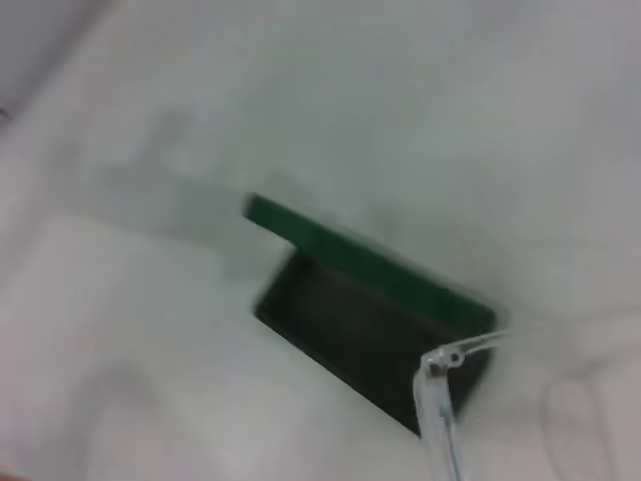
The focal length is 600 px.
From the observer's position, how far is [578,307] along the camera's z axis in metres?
0.337

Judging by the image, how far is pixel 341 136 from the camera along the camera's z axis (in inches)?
18.40

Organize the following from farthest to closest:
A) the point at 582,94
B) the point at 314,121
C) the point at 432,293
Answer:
the point at 314,121, the point at 582,94, the point at 432,293

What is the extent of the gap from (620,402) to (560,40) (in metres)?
0.248

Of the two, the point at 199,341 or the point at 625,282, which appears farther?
the point at 199,341

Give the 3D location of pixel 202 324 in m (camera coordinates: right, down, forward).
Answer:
(-0.092, 0.060, 0.446)

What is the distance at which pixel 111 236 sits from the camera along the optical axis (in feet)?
1.772

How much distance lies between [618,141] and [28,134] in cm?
60.3

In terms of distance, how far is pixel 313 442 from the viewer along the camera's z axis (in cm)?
36.6

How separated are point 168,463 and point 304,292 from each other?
14.5cm

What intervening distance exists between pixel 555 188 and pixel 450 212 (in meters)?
0.065

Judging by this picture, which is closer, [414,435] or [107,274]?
[414,435]

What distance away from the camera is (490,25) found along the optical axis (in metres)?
0.450

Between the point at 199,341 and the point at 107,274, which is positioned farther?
the point at 107,274

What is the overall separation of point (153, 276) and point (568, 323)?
316 millimetres

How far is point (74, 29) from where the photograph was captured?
747 mm

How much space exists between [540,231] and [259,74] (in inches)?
11.71

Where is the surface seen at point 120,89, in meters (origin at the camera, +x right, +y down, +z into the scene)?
(-0.216, -0.160, 0.640)

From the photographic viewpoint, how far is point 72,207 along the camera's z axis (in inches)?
23.07

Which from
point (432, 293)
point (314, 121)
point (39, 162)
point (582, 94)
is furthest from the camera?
point (39, 162)

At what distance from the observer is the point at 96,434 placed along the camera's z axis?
1.461 feet

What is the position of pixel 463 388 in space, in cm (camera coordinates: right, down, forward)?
(7.6, 8.2, 34.3)

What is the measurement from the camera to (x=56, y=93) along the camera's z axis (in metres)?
0.699
